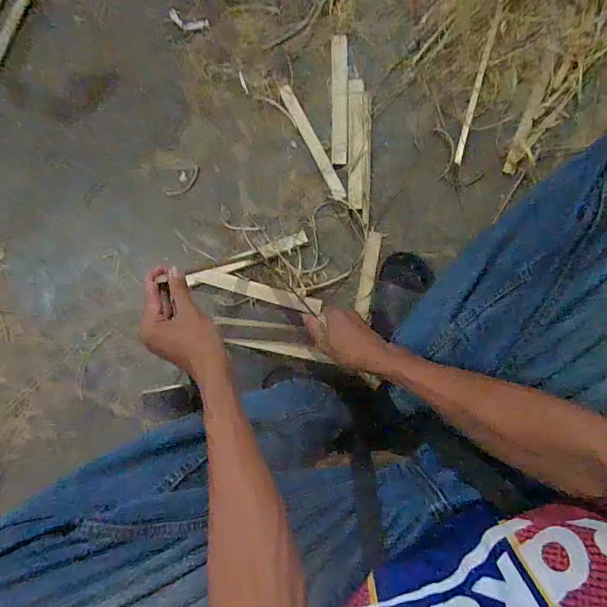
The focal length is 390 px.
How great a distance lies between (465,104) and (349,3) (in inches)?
10.38

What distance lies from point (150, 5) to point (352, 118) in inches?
16.32

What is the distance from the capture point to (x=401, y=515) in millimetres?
362

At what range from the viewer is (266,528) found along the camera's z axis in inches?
12.94

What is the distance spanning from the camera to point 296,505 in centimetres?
40.8

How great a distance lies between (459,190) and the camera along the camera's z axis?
0.631 m

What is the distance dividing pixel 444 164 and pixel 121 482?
632 mm

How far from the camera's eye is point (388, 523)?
36.3cm

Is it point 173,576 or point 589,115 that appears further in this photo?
point 589,115

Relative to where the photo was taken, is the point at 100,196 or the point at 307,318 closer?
the point at 307,318

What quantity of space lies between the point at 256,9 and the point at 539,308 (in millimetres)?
669

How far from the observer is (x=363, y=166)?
646 mm

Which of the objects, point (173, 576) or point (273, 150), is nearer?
point (173, 576)

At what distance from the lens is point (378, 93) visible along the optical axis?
2.141 ft

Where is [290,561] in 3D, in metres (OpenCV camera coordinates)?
(-0.011, 0.217, 0.321)

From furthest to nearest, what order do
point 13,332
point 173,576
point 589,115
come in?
point 13,332 → point 589,115 → point 173,576

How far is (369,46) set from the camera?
65.9cm

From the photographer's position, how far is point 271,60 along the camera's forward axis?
26.40 inches

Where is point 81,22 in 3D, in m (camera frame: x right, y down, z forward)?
(-0.399, -0.505, 0.704)

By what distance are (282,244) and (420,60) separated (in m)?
0.385

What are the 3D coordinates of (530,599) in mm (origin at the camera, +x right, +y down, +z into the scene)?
(129, 169, 216)

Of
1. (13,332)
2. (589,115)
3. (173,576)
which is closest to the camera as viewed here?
(173,576)

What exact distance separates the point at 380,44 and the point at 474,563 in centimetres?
73.3
